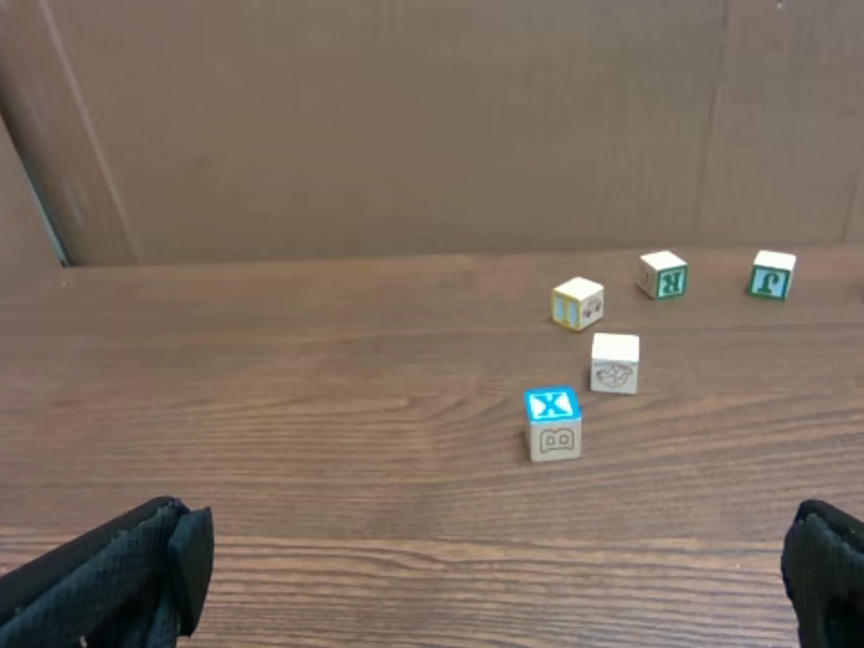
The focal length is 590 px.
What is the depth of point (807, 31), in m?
0.506
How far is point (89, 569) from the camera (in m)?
0.075
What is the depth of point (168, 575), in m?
0.091
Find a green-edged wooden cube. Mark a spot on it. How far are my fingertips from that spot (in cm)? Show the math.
Where the fingertips would meet: at (469, 532), depth: about 9.5 cm
Green-edged wooden cube: at (771, 279), depth: about 49.2 cm
Forward = object depth - fingertip depth = 49.2 - 9.5 = 39.7 cm
Right of the fingertips: about 25.1 cm
Down from the fingertips: about -7.2 cm
Straight-line distance = sqrt(forward^2 + right^2 + down^2) = sqrt(39.7^2 + 25.1^2 + (-7.2)^2) = 47.5 cm
